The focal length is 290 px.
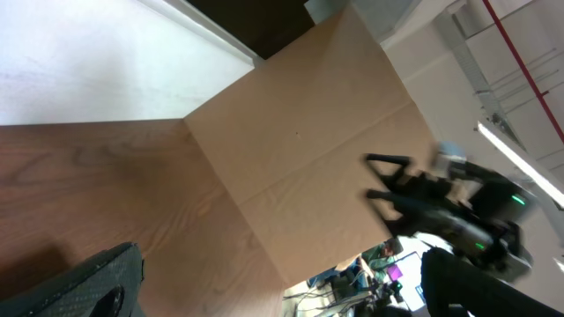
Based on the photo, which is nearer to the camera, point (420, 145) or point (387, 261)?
point (420, 145)

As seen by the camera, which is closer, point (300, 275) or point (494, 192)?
point (494, 192)

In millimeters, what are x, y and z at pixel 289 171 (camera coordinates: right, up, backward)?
(21, -48, -1113)

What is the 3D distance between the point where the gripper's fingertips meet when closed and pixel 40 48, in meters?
0.494

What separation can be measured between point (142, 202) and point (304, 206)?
603mm

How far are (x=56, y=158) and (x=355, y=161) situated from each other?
0.876m

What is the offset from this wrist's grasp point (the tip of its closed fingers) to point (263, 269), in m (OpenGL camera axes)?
(-0.080, -0.386, -0.995)

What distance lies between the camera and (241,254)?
1004 mm

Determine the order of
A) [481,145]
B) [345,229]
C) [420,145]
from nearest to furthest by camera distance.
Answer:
[420,145], [345,229], [481,145]

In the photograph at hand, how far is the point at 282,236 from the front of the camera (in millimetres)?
1165

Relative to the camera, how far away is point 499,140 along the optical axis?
2.882m

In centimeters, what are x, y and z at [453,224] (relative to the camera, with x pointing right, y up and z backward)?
(24.1, -9.3, -40.5)

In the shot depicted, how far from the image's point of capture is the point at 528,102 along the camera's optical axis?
9.083 feet

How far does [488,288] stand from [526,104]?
361.3 cm

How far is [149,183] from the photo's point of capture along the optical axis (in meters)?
0.778

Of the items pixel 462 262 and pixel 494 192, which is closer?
pixel 462 262

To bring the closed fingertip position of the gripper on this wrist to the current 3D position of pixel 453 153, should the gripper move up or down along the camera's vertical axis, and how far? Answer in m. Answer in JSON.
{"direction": "up", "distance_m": 0.041}

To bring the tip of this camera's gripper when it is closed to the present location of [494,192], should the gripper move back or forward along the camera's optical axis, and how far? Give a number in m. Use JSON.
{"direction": "forward", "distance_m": 0.306}

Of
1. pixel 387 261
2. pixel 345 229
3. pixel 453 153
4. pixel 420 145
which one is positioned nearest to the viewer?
pixel 453 153

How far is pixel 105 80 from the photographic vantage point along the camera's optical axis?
1.877 feet

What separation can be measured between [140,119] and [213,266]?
0.503 meters

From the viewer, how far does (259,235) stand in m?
1.182

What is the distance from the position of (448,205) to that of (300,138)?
0.713 metres

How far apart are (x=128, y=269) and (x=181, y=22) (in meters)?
0.572

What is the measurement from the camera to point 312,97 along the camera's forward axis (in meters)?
1.050

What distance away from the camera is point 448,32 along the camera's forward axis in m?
2.996

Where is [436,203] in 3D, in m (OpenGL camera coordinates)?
(0.212, -0.062, -0.396)
